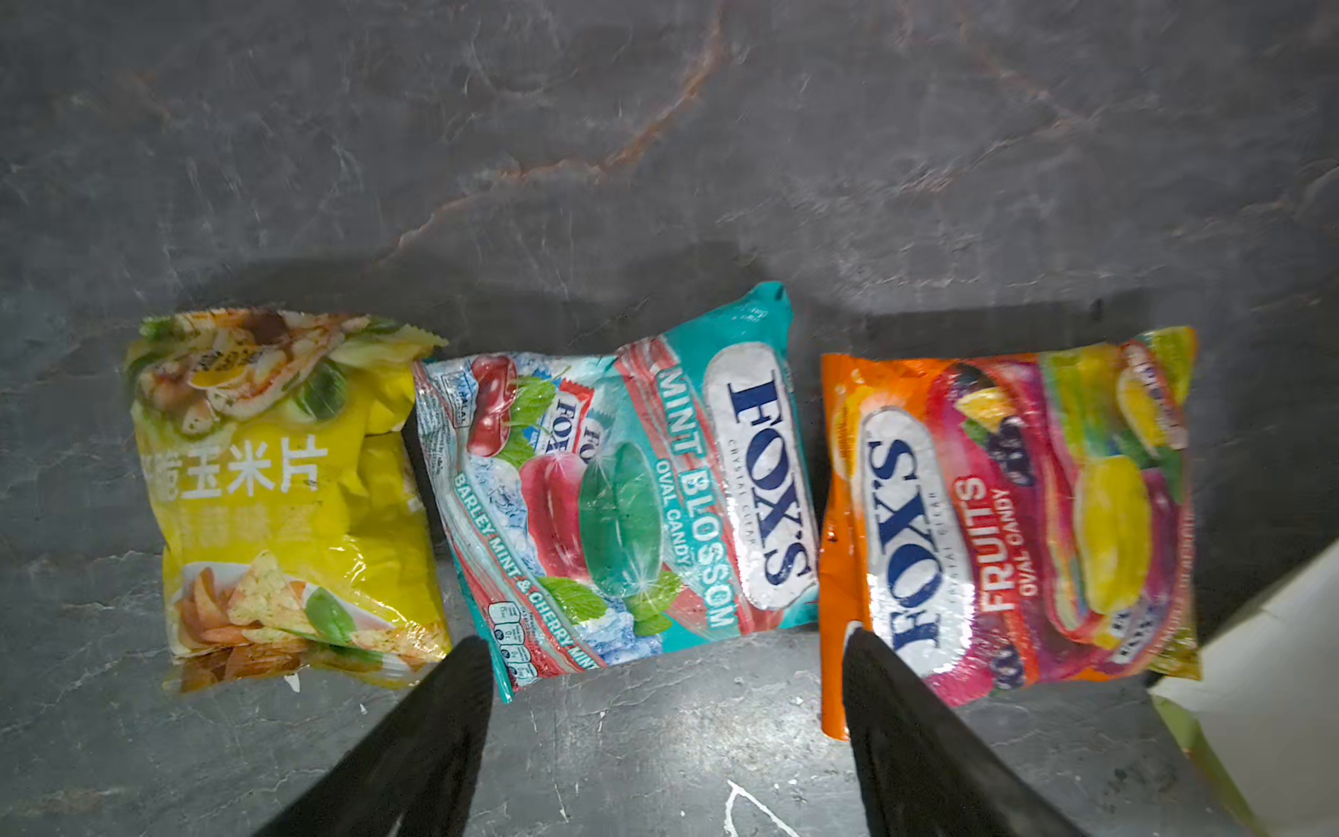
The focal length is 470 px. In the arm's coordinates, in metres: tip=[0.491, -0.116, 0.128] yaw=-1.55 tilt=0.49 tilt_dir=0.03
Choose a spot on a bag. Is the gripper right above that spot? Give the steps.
Bag: at (621, 483)
Where the gripper would land: (670, 550)
Gap right in the image ≈ -0.019 m
Gap up in the image ≈ 0.022 m
Image right, in the arm's axes = (cos(yaw), sin(yaw)) = (cos(-1.55), sin(-1.55)) = (0.021, -1.000)
Image up, in the arm's axes = (-sin(yaw), cos(yaw)) = (1.000, 0.021)
Move = gap right * image right + gap up * image up = -0.019 * (0.021, -1.000) + 0.022 * (1.000, 0.021) = (0.022, 0.019) m
Goal = tip + move = (0.491, -0.116) + (0.022, 0.019) = (0.513, -0.097) m
Length of the move = sqrt(0.022^2 + 0.019^2) = 0.029 m
Lined up (within 0.02 m)? 0.029 >= 0.02, so no
